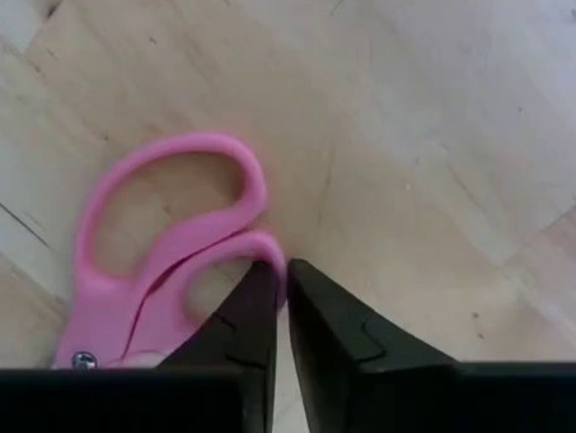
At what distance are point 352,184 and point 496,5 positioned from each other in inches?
1.94

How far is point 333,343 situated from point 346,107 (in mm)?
56

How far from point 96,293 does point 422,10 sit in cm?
10.5

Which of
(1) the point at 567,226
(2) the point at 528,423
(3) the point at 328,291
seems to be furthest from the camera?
(1) the point at 567,226

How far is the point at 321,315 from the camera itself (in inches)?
2.97

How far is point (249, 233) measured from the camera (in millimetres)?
105

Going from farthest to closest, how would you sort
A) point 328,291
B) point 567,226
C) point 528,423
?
point 567,226 → point 328,291 → point 528,423

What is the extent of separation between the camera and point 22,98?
0.095 metres

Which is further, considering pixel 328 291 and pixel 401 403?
pixel 328 291

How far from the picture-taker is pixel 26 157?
99mm

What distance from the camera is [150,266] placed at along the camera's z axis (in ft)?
0.347

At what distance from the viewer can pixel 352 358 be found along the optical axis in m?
0.062

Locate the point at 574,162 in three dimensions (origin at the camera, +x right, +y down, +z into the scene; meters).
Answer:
(0.068, -0.013, 0.105)

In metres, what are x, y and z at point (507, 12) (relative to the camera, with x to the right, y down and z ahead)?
(0.048, -0.045, 0.095)

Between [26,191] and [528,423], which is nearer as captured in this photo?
[528,423]

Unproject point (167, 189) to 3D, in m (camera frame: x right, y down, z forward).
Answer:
(-0.031, -0.007, 0.103)

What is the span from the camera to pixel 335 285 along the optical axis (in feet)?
0.295

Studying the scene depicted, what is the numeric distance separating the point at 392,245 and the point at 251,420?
76mm

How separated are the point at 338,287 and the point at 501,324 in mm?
55

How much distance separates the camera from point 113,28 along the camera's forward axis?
0.302 feet

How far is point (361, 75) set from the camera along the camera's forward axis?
0.320 ft

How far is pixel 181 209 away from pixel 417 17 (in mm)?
71
